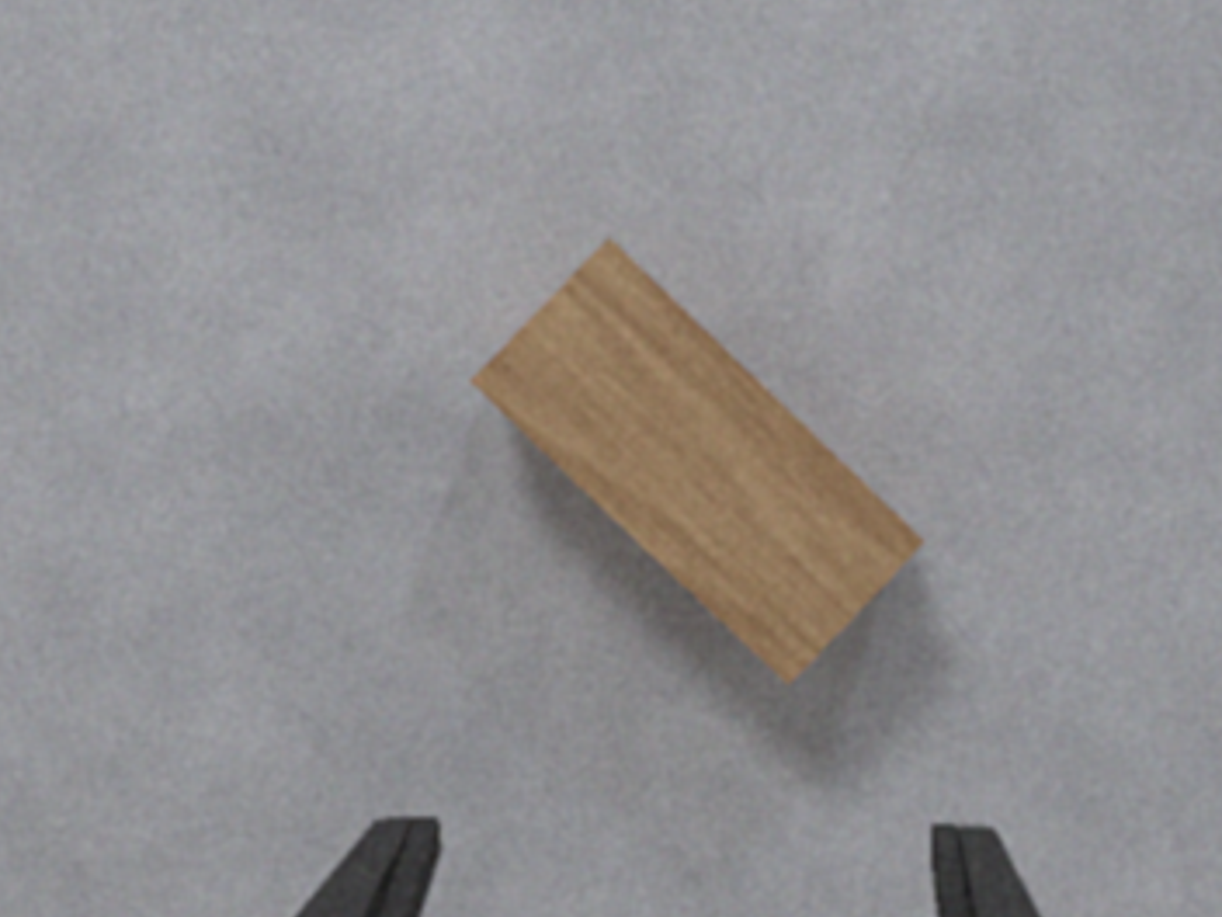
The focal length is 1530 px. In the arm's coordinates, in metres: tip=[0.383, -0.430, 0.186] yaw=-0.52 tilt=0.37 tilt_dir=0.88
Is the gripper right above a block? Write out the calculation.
Block: at (699, 460)
Going straight down, the gripper lands at: (692, 491)
Gap right in the picture ≈ 0.002 m
Gap up in the picture ≈ 0.008 m
Picture right, in the arm's axes = (cos(yaw), sin(yaw)) = (cos(-0.52), sin(-0.52)) = (0.868, -0.497)
Picture up, in the arm's axes = (-sin(yaw), cos(yaw)) = (0.497, 0.868)
Move = gap right × picture right + gap up × picture up = 0.002 × (0.868, -0.497) + 0.008 × (0.497, 0.868) = (0.006, 0.006) m
Target = tip + move = (0.383, -0.430) + (0.006, 0.006) = (0.389, -0.424) m
Distance to move = √(0.006² + 0.006²) = 0.008 m
Lined up (within 0.02 m)? 0.008 < 0.02, so yes
